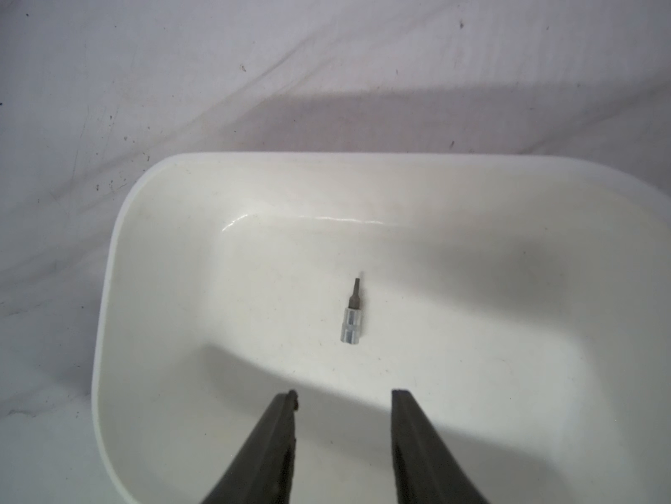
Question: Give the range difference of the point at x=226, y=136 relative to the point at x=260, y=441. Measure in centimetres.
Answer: 14.1 cm

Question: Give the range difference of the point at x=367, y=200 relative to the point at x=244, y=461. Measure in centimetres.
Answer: 7.8 cm

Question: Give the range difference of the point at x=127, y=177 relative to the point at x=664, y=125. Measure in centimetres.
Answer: 13.0 cm

